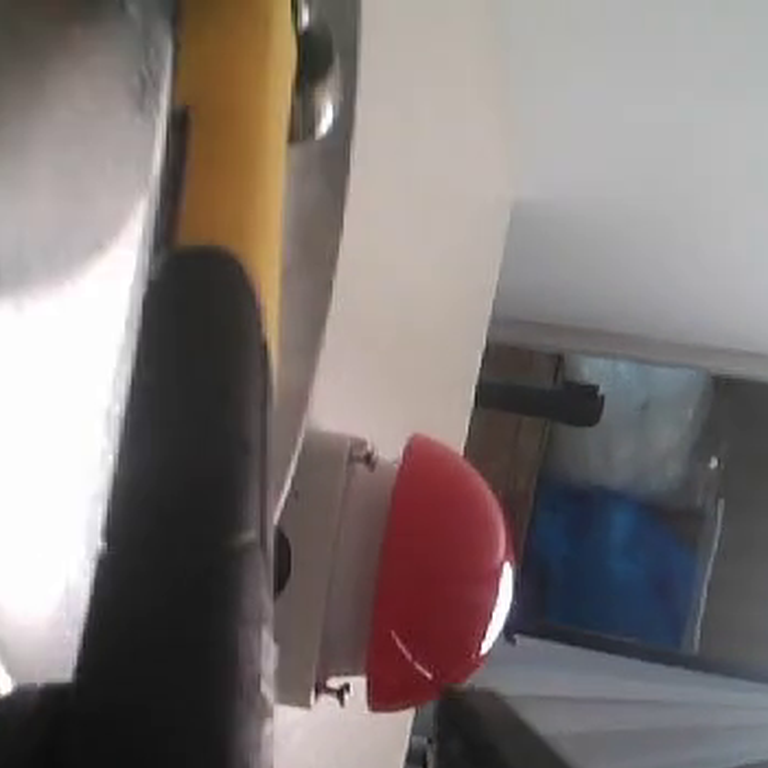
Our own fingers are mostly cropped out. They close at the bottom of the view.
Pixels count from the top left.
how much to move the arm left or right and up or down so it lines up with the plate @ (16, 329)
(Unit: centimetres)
left 4.0 centimeters / up 3.3 centimeters
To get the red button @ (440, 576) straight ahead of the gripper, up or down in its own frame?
down
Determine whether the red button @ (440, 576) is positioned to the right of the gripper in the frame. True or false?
true
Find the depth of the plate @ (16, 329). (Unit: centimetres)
around 17.3 centimeters
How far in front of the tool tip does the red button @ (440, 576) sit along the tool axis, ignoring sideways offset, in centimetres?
around 18.5 centimeters
